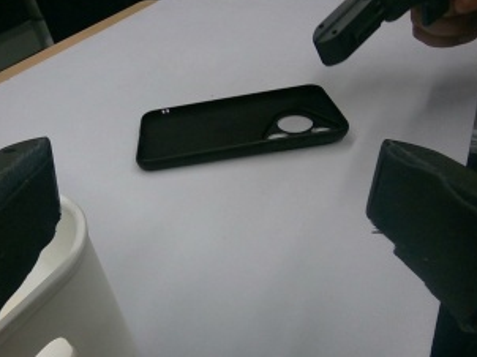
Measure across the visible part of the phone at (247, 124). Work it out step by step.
Real size ~ 17.5 cm
Edge pixels: (138, 142), (339, 110)
Apparent size = sqrt((339 - 138)**2 + (142 - 110)**2) = 204 px
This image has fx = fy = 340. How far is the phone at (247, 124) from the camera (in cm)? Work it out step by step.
Depth = focal length * real size / apparent size = 340 * 17.5 / 204 = 29.2 cm
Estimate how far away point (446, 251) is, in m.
0.069
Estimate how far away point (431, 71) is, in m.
0.328
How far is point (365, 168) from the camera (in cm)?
24.6
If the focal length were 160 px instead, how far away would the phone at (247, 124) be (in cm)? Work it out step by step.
Depth = focal length * real size / apparent size = 160 * 17.5 / 204 = 13.7 cm
